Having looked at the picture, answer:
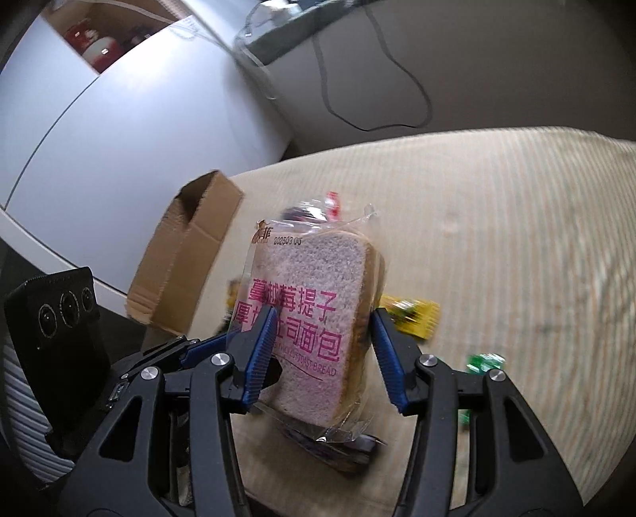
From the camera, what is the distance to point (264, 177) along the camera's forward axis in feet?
1.215

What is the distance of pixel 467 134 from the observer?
20.6 cm

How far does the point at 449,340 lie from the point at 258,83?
0.698m

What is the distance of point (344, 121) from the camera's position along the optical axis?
0.566 metres

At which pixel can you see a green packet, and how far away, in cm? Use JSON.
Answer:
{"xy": [483, 362], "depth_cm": 11.7}

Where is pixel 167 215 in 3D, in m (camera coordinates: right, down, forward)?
(-0.295, -0.070, 0.407)

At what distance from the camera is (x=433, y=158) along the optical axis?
21.7 centimetres

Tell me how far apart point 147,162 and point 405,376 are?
0.509 metres

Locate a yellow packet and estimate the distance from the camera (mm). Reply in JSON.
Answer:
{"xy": [413, 314], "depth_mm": 156}

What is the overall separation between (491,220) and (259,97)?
2.121 feet

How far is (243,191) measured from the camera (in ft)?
1.258

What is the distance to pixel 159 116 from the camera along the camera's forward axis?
0.363 metres

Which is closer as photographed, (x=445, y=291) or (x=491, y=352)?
(x=491, y=352)

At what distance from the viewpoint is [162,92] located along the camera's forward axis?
35.1 centimetres

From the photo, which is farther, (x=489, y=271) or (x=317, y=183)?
(x=317, y=183)

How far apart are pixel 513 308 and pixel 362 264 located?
117mm

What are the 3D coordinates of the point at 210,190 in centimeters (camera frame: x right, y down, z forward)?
(-15.4, -8.7, 31.5)

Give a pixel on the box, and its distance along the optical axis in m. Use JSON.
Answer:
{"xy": [187, 263], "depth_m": 0.282}

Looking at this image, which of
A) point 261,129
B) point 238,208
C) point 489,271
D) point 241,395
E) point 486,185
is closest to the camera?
point 241,395

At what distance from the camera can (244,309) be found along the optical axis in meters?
0.134
